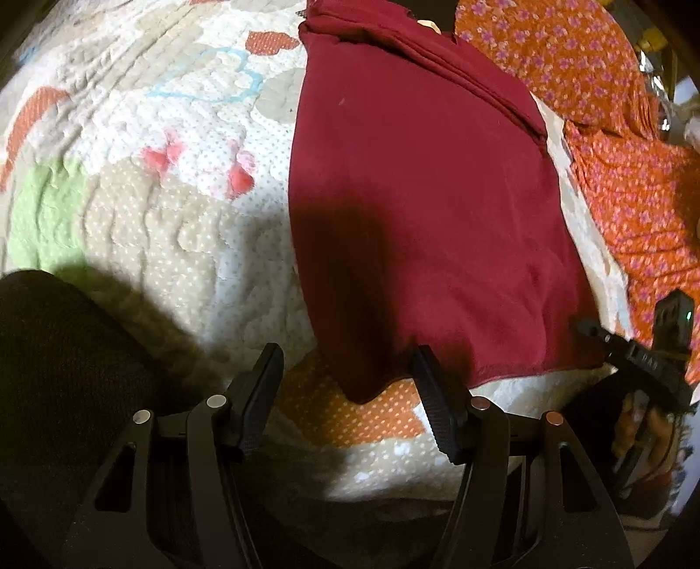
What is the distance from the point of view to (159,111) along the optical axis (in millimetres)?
124

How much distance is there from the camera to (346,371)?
0.450 feet

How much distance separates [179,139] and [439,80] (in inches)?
10.54

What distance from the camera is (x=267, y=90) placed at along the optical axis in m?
0.162

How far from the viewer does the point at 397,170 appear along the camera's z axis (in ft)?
0.558

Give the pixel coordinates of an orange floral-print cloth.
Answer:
(581, 60)

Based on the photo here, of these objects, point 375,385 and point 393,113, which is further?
point 393,113

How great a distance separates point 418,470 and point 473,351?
0.332 ft

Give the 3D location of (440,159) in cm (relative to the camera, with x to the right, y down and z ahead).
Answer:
(7.4, -10.0, 18.8)

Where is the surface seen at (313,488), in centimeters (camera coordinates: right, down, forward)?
(-2.2, 13.0, 13.8)

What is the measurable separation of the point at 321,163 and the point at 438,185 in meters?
0.087

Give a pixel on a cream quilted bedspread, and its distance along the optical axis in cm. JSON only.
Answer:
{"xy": [174, 228], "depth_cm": 12.1}

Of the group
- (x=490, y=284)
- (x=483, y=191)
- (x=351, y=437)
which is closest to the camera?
(x=351, y=437)

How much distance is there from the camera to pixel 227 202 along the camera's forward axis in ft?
0.443

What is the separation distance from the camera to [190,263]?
124mm

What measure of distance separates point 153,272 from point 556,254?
1.121 ft

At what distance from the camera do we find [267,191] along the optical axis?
14.5 centimetres

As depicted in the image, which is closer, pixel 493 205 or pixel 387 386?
pixel 387 386

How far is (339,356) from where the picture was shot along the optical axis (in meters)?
0.137

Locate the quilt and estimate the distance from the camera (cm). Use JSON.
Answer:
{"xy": [166, 184], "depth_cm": 12.1}

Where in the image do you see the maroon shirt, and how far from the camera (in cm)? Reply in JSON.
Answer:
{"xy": [419, 196], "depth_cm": 17.0}
